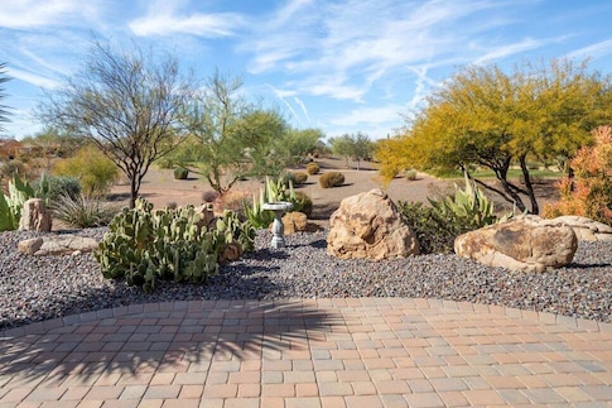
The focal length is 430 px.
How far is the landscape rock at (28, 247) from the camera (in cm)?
673.8
